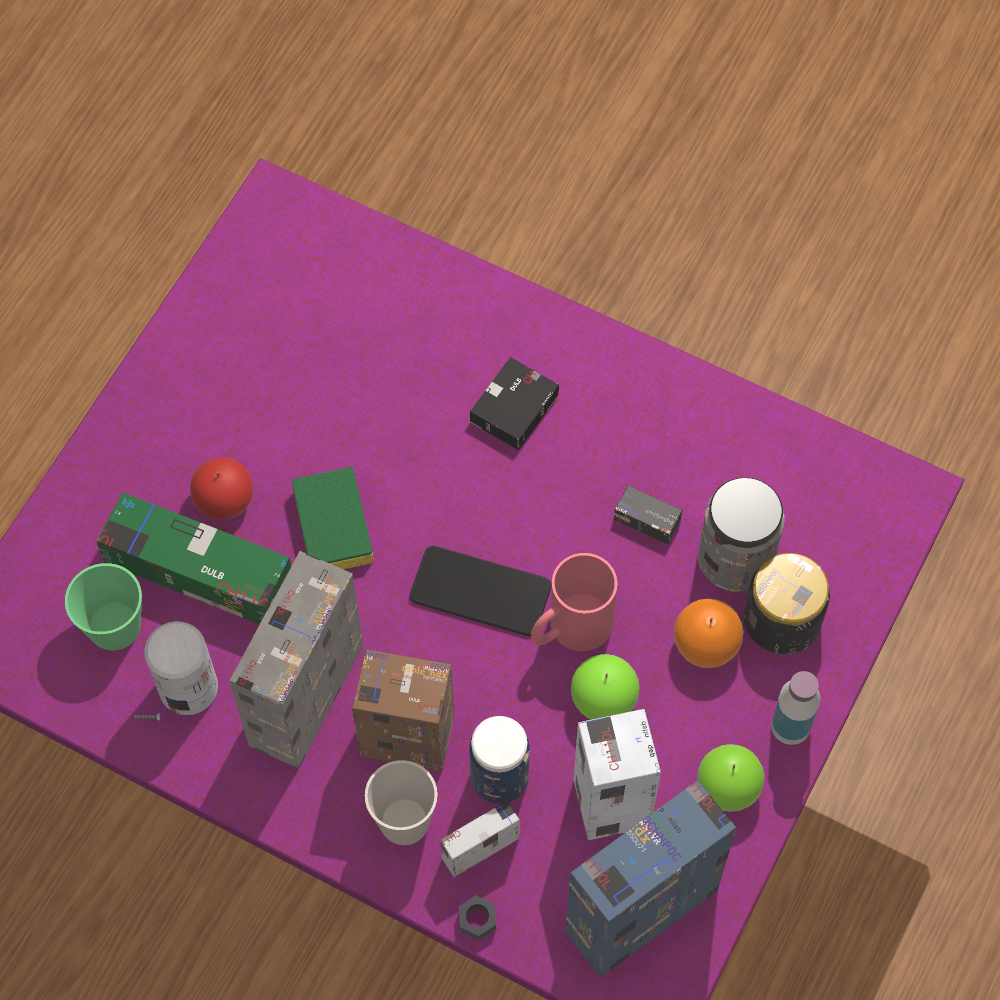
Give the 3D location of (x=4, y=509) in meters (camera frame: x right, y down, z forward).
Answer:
(-0.722, 0.014, 3.402)

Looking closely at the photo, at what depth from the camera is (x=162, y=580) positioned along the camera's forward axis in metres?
2.649

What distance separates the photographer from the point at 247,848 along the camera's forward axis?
3185 mm

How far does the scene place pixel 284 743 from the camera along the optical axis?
2.511 meters

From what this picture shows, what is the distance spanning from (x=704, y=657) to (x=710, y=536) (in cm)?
13.4

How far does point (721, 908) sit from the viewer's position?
2.506m

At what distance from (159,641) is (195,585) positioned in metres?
0.126

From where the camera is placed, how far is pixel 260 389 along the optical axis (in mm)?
2774

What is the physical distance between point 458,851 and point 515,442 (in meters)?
0.514

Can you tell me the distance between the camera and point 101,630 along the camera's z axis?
264.0 centimetres

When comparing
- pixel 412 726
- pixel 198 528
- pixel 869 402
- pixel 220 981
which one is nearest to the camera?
pixel 412 726

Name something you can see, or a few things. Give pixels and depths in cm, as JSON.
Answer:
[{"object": "phone", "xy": [480, 590], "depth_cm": 265.5}, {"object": "jar", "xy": [786, 603], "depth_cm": 255.3}]

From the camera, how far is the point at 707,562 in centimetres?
263.0

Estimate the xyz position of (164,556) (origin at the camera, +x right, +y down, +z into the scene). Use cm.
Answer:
(-37.6, 6.3, 261.5)

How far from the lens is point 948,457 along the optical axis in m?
3.432

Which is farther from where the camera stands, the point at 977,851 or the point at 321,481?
the point at 977,851

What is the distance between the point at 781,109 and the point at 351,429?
1.247 meters
